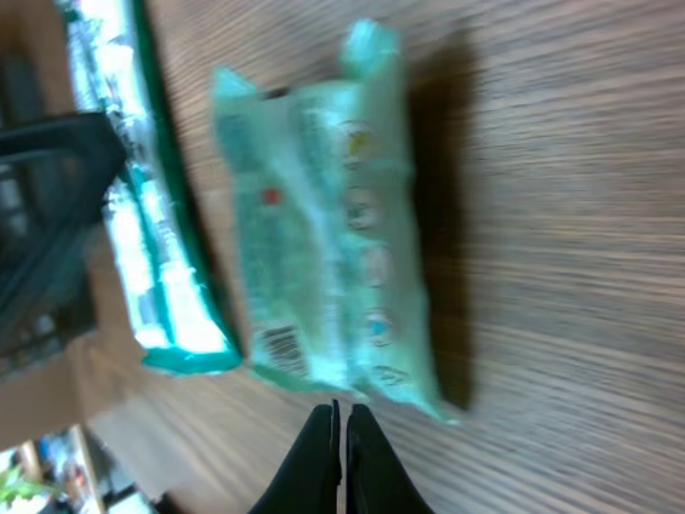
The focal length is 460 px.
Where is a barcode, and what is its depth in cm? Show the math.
Pixel: (278, 340)
Endpoints: (275, 329), (287, 371)
Size in pixels = √((287 - 275)² + (371 - 329)²) = 44 px
Actual size ≈ 1.6 cm
Depth = focal length · actual size / size in pixels = 460 · 1.6 / 44 = 16.7 cm
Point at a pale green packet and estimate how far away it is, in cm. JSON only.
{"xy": [313, 140], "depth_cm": 13.2}
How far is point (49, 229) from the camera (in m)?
0.13
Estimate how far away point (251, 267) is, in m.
0.17
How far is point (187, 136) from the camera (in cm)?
25.7
